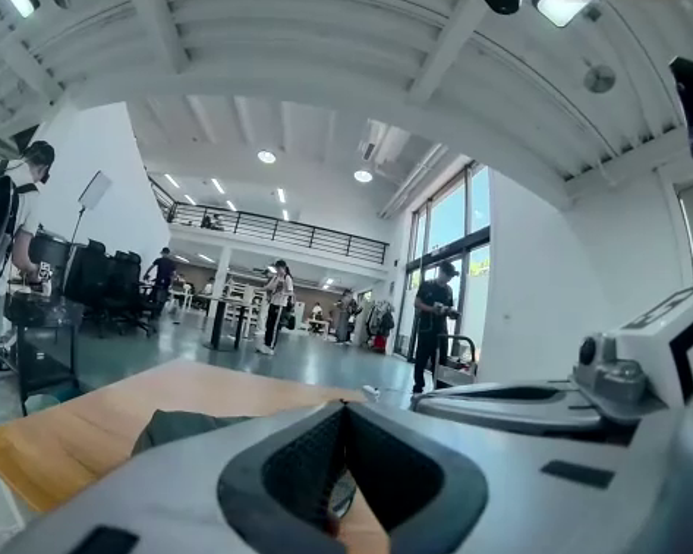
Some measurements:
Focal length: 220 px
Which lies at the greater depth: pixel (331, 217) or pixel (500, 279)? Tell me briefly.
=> Farther: pixel (331, 217)
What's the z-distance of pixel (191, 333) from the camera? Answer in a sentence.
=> The depth is 3.52 m.
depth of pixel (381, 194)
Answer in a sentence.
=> The depth is 6.75 m.
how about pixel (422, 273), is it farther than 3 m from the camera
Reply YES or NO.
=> YES
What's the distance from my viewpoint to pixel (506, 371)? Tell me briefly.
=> Roughly 2.28 m.
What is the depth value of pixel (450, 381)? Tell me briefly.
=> Approximately 1.80 m.
